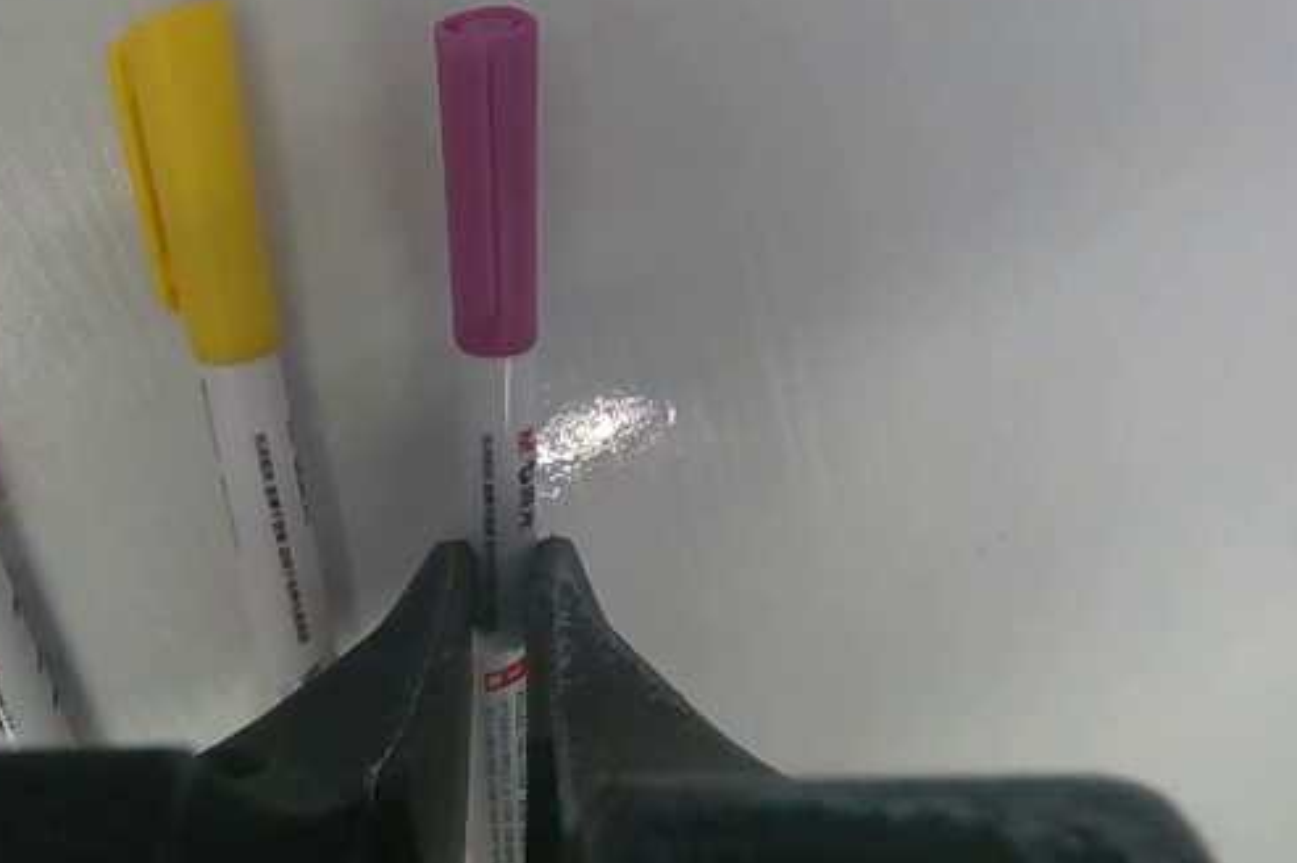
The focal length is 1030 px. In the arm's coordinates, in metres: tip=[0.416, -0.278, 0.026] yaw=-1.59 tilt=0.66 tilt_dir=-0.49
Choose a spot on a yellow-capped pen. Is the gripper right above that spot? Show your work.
Yellow-capped pen: pixel (172, 69)
Where the gripper would land: (506, 559)
Gap right in the picture ≈ -0.039 m
Gap up in the picture ≈ 0.067 m
Picture right, in the arm's axes = (cos(yaw), sin(yaw)) = (cos(-1.59), sin(-1.59)) = (-0.019, -1.000)
Picture up, in the arm's axes = (-sin(yaw), cos(yaw)) = (1.000, -0.019)
Move = gap right · picture right + gap up · picture up = -0.039 · (-0.019, -1.000) + 0.067 · (1.000, -0.019) = (0.068, 0.038) m
Goal = tip + move = (0.416, -0.278) + (0.068, 0.038) = (0.484, -0.240) m
Length of the move = √(0.068² + 0.038²) = 0.078 m
Lined up (within 0.02 m)? 0.078 ≥ 0.02, so no
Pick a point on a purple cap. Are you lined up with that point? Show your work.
Purple cap: pixel (488, 48)
Where the gripper would land: (506, 559)
Gap right in the picture ≈ -0.005 m
Gap up in the picture ≈ 0.070 m
Picture right, in the arm's axes = (cos(yaw), sin(yaw)) = (cos(-1.59), sin(-1.59)) = (-0.019, -1.000)
Picture up, in the arm's axes = (-sin(yaw), cos(yaw)) = (1.000, -0.019)
Move = gap right · picture right + gap up · picture up = -0.005 · (-0.019, -1.000) + 0.070 · (1.000, -0.019) = (0.070, 0.004) m
Goal = tip + move = (0.416, -0.278) + (0.070, 0.004) = (0.486, -0.274) m
Length of the move = √(0.070² + 0.004²) = 0.070 m
Lined up (within 0.02 m)? 0.070 ≥ 0.02, so no
